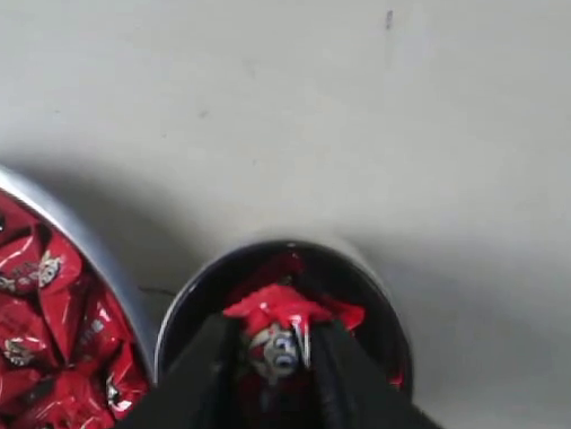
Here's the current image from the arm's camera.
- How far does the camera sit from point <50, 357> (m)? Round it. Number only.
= 0.21
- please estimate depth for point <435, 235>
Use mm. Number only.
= 218
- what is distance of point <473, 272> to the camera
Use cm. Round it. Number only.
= 22
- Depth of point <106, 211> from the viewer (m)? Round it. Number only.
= 0.23
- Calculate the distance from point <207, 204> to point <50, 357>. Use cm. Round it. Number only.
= 8
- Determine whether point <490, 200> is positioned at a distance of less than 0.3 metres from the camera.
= yep
